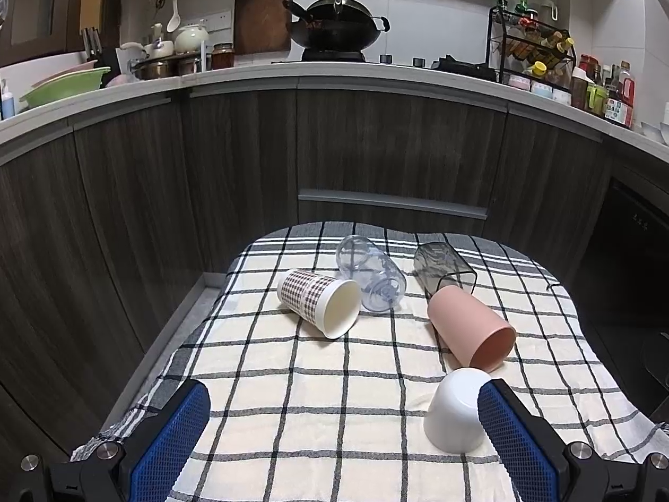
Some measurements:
Input: If the pink cup @ (478, 337) were pushed straight toward the paper cup @ (325, 301), which way would it move from the camera's view, left or right? Answer in JSON.
Output: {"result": "left"}
Input: Would the horizontal pixel coordinate of the centre be smaller than that of the white cup @ (452, 424)? Answer in JSON.
Output: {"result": "yes"}
Input: If the white cup @ (452, 424) started tipping sideways toward the paper cup @ (325, 301), which side of the white cup @ (452, 424), left or right as the camera sees it, would need a brace? Answer in JSON.
Output: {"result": "left"}
